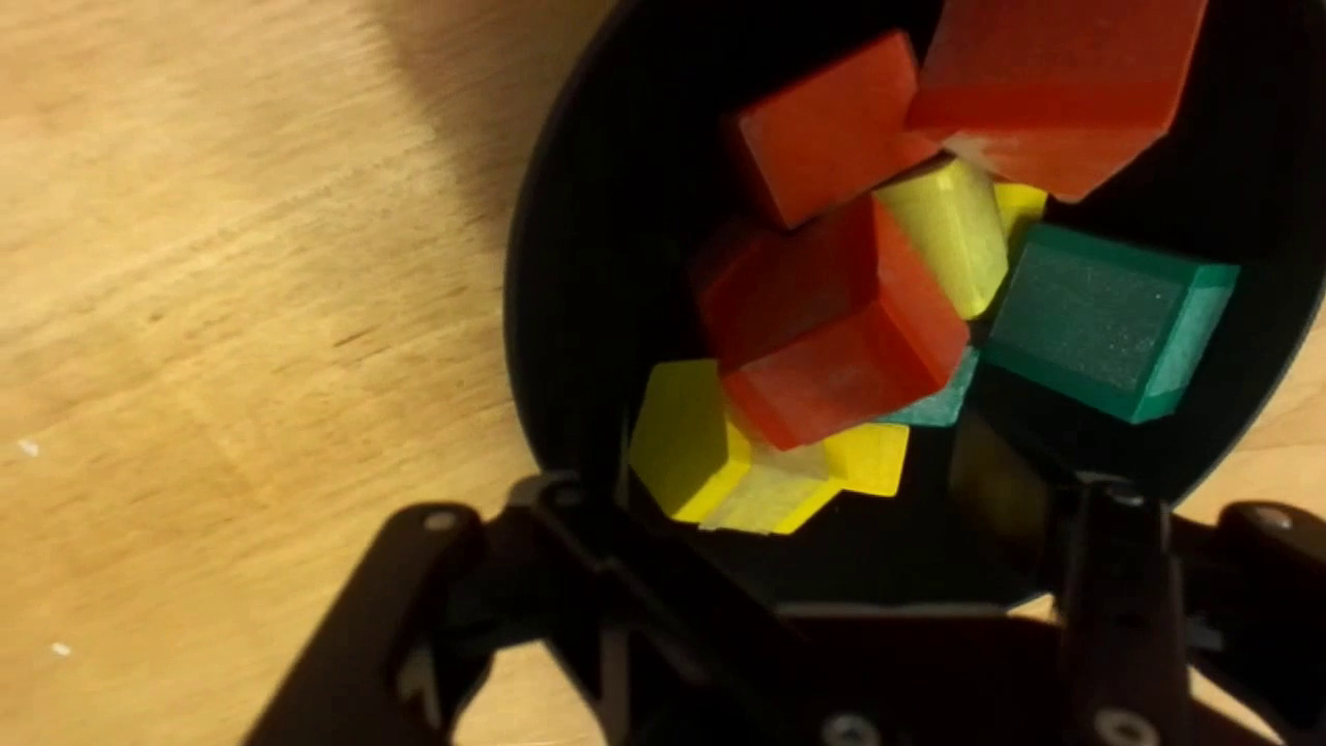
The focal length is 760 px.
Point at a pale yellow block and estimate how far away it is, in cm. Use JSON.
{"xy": [954, 238], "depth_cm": 16.3}
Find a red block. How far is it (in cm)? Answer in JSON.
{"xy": [829, 342], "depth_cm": 14.4}
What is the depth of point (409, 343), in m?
0.21
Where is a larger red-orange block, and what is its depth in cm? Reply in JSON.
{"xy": [1056, 93], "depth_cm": 13.7}
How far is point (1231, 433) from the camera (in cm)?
17.7
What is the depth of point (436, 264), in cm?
20.1
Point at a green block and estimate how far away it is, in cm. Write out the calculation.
Pixel: (1099, 316)
Edge pixels: (1077, 400), (1135, 247)
Size in the image = √((1135 − 1077)² + (400 − 247)²) = 164 px
Physical size ≈ 3.6 cm
Distance from the camera = focal length × physical size / size in the image = 760 × 3.6 / 164 = 16.7 cm
